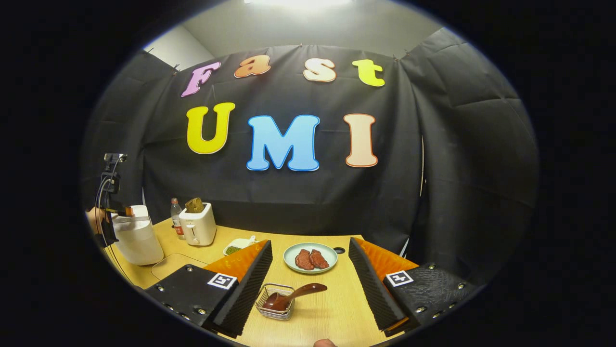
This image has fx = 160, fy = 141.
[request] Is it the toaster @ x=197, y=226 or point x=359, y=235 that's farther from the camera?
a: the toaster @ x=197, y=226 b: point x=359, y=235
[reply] b: point x=359, y=235
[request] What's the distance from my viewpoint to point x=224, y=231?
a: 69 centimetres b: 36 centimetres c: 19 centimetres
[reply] a: 69 centimetres
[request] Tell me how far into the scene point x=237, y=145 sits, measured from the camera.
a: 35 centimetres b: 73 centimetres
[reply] b: 73 centimetres
